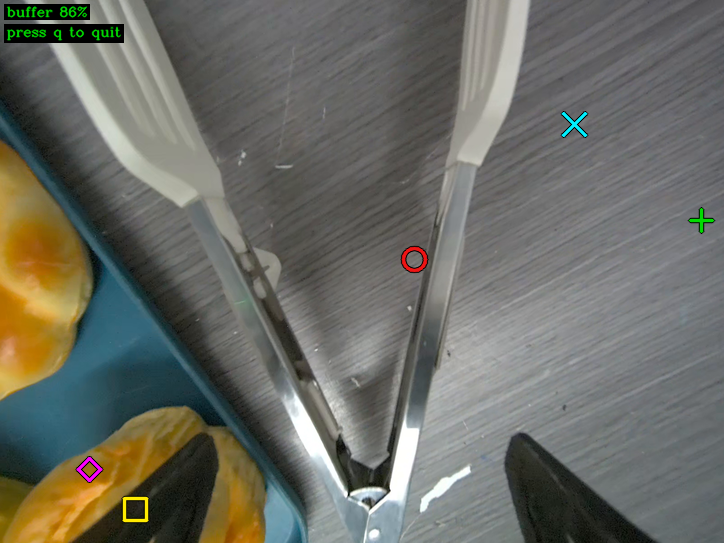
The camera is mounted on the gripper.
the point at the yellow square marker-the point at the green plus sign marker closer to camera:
The point at the yellow square marker
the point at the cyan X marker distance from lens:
13 cm
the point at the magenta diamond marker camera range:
11 cm
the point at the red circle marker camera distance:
14 cm
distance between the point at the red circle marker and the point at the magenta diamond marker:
14 cm
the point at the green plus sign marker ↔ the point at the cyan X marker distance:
7 cm
